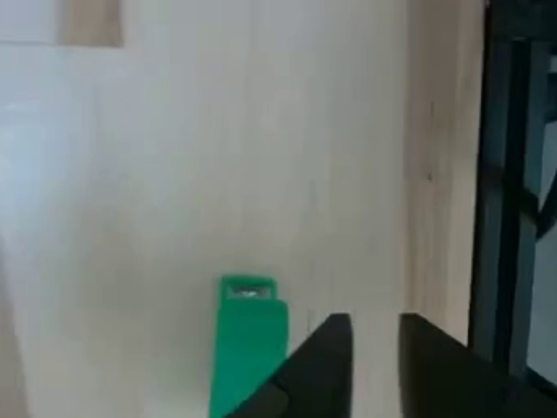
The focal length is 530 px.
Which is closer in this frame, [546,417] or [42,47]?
[546,417]

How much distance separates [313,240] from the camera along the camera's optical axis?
15.0 centimetres

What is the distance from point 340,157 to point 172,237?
5.1cm

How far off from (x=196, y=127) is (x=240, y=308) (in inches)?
1.93

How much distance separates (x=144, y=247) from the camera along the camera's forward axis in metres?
0.144

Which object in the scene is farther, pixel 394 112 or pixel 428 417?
pixel 394 112

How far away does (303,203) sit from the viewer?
148mm

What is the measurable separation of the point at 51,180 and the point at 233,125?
48mm

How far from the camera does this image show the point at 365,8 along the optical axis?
0.473 feet

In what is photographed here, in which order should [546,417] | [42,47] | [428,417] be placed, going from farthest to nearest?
[42,47]
[428,417]
[546,417]

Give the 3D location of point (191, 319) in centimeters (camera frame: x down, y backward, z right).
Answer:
(3.1, -14.8, -2.4)

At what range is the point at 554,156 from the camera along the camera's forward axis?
157 mm

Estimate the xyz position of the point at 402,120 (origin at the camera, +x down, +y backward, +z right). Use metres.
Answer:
(-0.025, -0.149, 0.036)

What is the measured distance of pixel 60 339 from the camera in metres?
0.143

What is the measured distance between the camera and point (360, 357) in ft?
0.510

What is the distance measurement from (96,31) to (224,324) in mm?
80

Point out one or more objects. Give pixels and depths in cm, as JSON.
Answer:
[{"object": "flat green strip", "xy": [248, 350], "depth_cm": 12.9}]

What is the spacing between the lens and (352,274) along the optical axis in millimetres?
152
